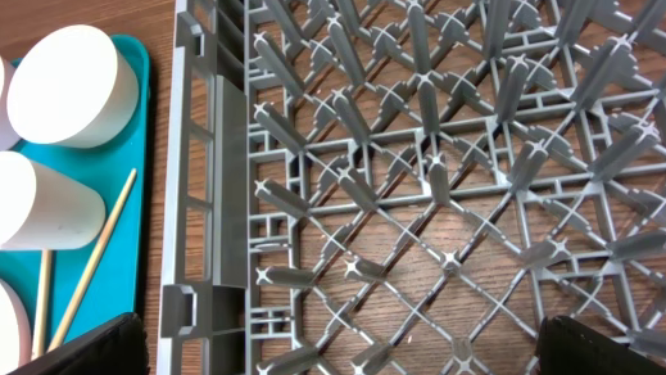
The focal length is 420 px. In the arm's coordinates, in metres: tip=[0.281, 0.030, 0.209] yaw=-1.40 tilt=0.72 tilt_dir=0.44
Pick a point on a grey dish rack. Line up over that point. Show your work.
Grey dish rack: pixel (575, 113)
Going straight down, the gripper lands at: (411, 309)
Offset right in the image: about 0.120 m
Offset up in the image: about 0.133 m
Image right, in the arm's axes = (cos(yaw), sin(yaw)) = (cos(-1.40), sin(-1.40)) = (0.170, -0.985)
Image up, in the arm's axes = (-sin(yaw), cos(yaw)) = (0.985, 0.170)
Move = offset right * image right + offset up * image up = 0.120 * (0.170, -0.985) + 0.133 * (0.985, 0.170) = (0.151, -0.096) m
Goal = tip + move = (0.281, 0.030) + (0.151, -0.096) = (0.432, -0.066) m
Distance to move = sqrt(0.151^2 + (-0.096)^2) = 0.179 m
Lined up already (within 0.02 m)? 0.179 >= 0.02, so no
